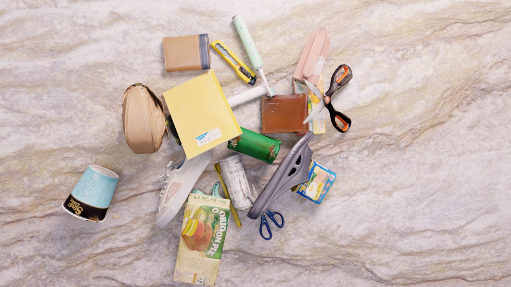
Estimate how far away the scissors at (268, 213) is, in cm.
97.7
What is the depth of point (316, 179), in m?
0.951
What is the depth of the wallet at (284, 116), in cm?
94.3
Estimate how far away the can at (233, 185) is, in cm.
96.4
